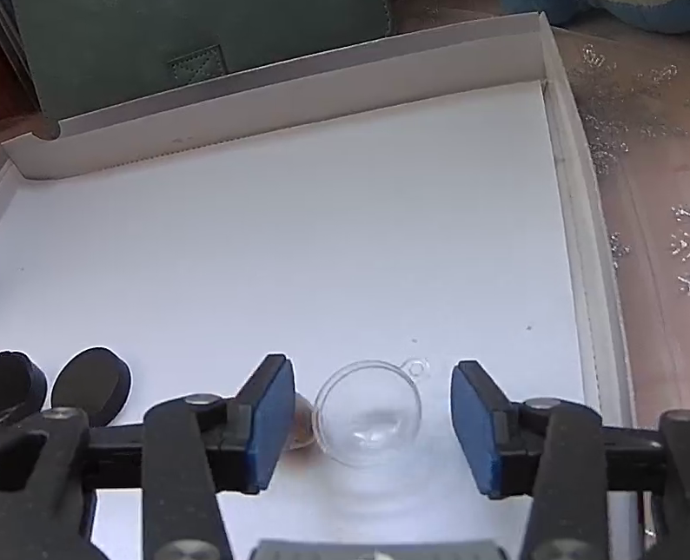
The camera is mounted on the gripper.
Estimate the distance between the camera and the surface at (439, 305). (in inches) -> That's 8.0 inches.
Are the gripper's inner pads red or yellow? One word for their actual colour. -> Blue
Depth estimate for the surface at (106, 82), please. (in inches) -> Estimated at 13.1 inches.
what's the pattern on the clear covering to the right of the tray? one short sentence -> It has a scattered silvery snowflake-like pattern.
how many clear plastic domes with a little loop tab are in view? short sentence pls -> There is one clear plastic dome with a loop tab.
Quick one: depth of the black disc located at (94, 384)? (in inches) -> It's 8.6 inches away.
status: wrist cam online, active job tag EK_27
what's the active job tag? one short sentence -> The active job tag is EK_27.
The black disc located at (94, 384) from the surface at (377, 125), distance? (in inches) -> ~6.1 inches
